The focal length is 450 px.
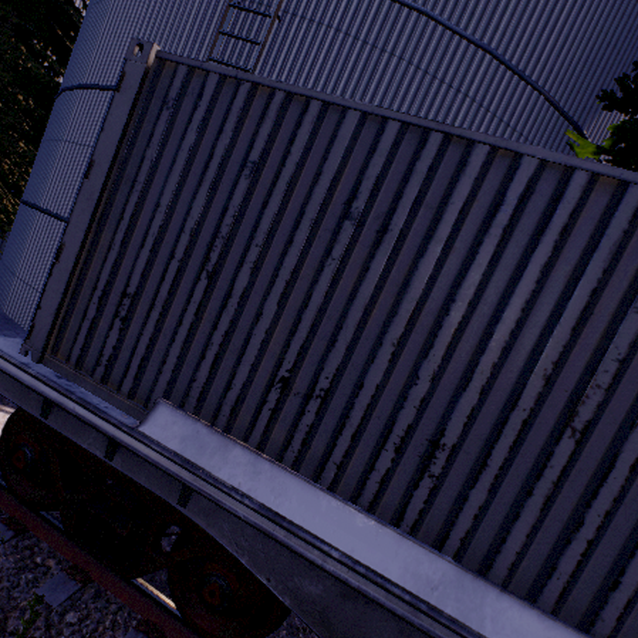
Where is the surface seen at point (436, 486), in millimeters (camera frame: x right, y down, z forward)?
(710, 1038, 2767)

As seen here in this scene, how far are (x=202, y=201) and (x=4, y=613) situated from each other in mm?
3284

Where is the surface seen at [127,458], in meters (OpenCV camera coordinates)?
(-1.45, 1.05, 3.18)

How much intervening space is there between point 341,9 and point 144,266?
323 inches

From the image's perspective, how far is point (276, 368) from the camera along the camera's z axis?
122 inches

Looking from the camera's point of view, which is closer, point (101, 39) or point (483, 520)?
point (483, 520)

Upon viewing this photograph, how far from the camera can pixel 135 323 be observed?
3432mm

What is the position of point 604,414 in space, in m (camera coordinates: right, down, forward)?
(1.56, 0.55, 2.65)

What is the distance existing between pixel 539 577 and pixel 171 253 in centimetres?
320

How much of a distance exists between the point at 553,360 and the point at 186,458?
234cm

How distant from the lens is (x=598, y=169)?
281 cm

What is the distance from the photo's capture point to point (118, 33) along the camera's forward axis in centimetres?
1082

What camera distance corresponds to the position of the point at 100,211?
11.8 ft

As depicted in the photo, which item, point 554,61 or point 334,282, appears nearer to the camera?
point 334,282

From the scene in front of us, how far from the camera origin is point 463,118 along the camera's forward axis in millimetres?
9857

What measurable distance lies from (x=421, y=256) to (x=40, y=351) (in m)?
3.04

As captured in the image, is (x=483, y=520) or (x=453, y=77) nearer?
(x=483, y=520)

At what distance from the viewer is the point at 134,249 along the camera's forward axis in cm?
352

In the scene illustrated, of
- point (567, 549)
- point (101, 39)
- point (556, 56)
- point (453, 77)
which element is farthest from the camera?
point (101, 39)

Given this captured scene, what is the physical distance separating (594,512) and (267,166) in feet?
9.64

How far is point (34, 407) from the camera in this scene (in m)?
3.44

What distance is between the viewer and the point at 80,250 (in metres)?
3.56

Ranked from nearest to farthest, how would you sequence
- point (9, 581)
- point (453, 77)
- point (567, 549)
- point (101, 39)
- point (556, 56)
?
1. point (567, 549)
2. point (9, 581)
3. point (453, 77)
4. point (556, 56)
5. point (101, 39)
